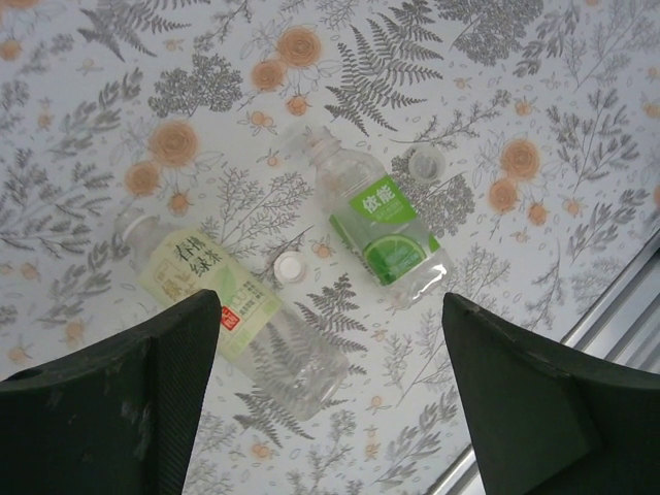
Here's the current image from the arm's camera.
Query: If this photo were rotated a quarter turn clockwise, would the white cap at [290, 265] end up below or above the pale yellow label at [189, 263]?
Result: below
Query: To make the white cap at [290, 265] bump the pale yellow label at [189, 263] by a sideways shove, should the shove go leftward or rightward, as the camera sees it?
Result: leftward
